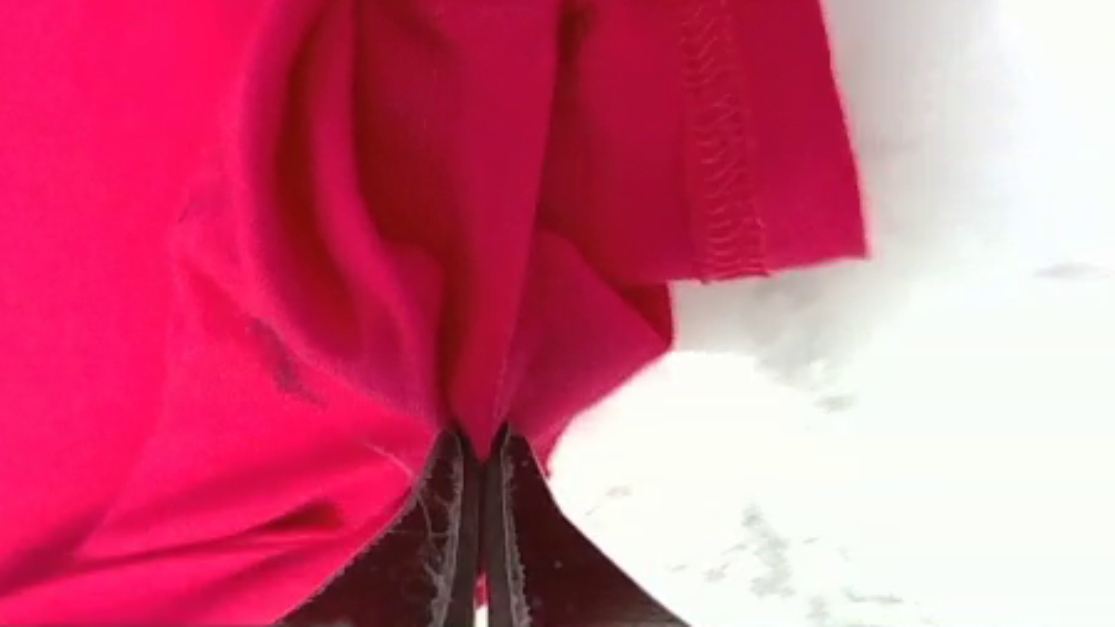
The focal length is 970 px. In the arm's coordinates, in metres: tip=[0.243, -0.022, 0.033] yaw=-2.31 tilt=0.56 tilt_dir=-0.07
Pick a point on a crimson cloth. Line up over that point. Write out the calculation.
Crimson cloth: pixel (224, 107)
Where the gripper would land: (536, 383)
Offset right in the image ≈ -0.054 m
Offset up in the image ≈ 0.046 m
Image right, in the arm's axes = (cos(yaw), sin(yaw)) = (cos(-2.31), sin(-2.31)) = (-0.674, -0.739)
Image up, in the arm's axes = (-sin(yaw), cos(yaw)) = (0.739, -0.674)
Move = offset right × image right + offset up × image up = -0.054 × (-0.674, -0.739) + 0.046 × (0.739, -0.674) = (0.070, 0.009) m
Goal = tip + move = (0.243, -0.022) + (0.070, 0.009) = (0.313, -0.013) m
Distance to move = √(0.070² + 0.009²) = 0.071 m
Lined up already (within 0.02 m)? 0.071 ≥ 0.02, so no
